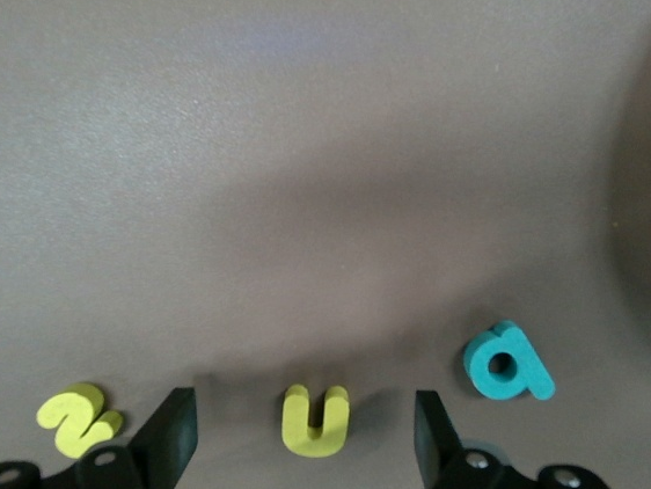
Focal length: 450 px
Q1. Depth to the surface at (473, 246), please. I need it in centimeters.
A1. 15.5 cm

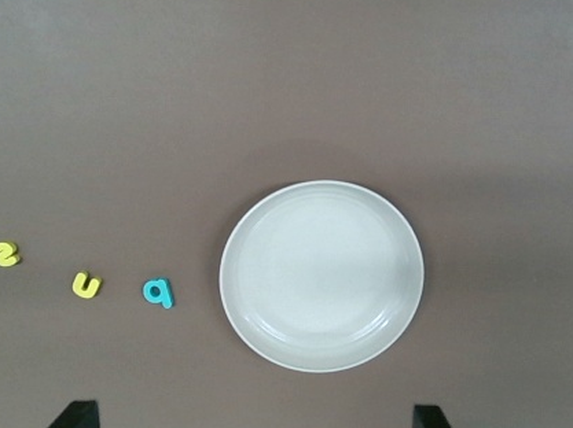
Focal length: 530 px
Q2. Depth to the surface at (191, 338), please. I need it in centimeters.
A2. 55.3 cm

